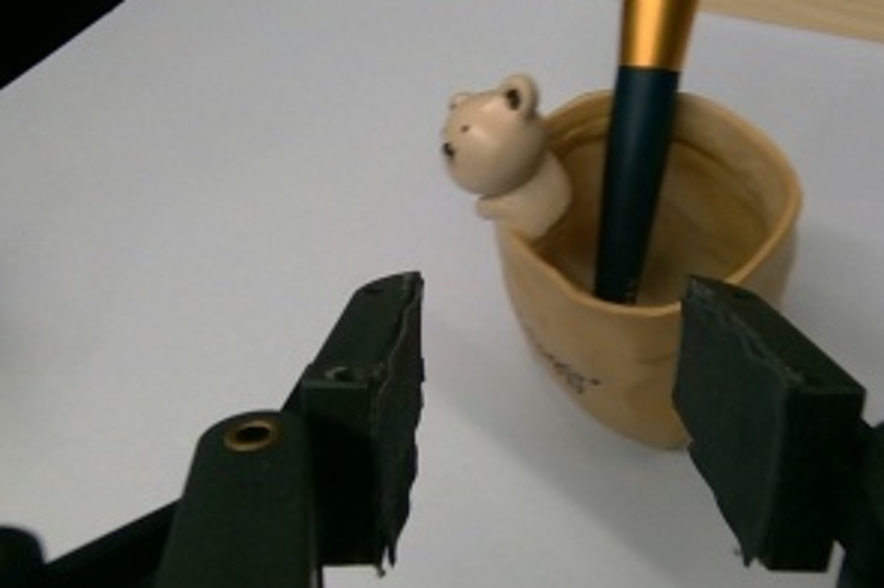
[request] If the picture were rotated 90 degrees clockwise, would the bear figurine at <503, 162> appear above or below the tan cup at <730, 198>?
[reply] above
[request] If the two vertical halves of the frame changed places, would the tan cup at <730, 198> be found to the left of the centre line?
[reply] yes
